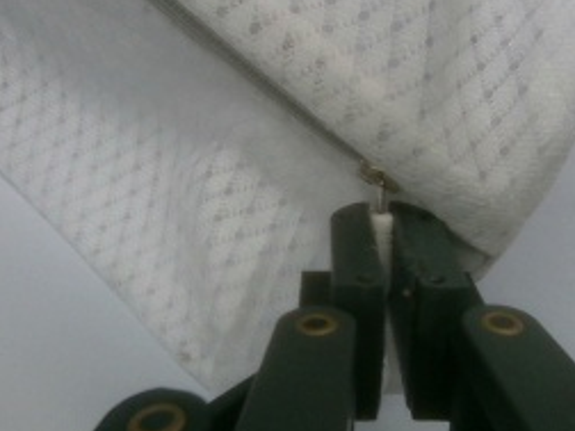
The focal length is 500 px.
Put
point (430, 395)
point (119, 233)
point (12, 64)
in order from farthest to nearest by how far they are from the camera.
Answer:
point (12, 64)
point (119, 233)
point (430, 395)

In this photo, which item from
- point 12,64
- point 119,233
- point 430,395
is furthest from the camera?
point 12,64

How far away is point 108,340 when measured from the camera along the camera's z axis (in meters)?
0.14

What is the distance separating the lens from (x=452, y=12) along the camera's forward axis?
0.10 metres

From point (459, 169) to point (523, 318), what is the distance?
30 mm

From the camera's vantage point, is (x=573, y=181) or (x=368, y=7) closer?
(x=368, y=7)

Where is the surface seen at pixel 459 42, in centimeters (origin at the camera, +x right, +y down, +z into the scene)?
(3.3, -3.3, 9.2)

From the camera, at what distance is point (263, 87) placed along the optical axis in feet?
0.42

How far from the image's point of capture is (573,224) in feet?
0.46

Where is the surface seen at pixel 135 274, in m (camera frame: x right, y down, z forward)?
(-0.036, 0.014, 0.125)

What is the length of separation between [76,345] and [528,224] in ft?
0.43

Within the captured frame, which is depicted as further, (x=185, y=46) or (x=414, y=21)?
(x=185, y=46)

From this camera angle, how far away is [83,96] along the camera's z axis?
5.67 inches

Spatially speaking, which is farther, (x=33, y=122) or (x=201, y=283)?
(x=33, y=122)

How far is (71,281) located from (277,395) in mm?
106

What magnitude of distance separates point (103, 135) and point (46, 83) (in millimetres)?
26

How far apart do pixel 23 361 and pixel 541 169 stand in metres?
0.14

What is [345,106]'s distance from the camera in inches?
3.77

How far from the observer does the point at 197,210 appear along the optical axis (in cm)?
12.1

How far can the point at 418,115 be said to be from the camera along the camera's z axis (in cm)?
9.1

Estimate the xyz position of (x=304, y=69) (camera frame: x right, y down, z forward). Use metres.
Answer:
(0.004, -0.029, 0.098)

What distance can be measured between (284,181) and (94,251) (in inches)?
2.11

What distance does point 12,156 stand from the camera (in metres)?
0.14
